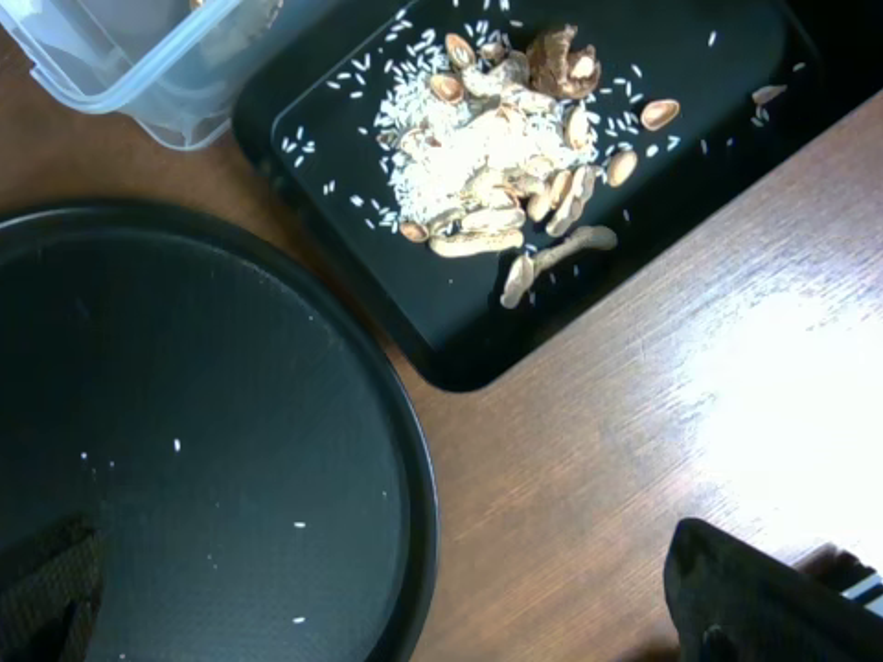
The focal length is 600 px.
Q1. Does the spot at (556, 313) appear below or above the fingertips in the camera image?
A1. The spot at (556, 313) appears above the fingertips in the camera image.

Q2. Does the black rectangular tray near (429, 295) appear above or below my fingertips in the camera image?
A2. The black rectangular tray near (429, 295) appears above the fingertips in the camera image.

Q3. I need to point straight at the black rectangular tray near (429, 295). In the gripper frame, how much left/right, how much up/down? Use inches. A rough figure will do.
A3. It's 1 in to the right and 2 in down.

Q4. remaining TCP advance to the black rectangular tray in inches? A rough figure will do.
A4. That'd be 9 in.

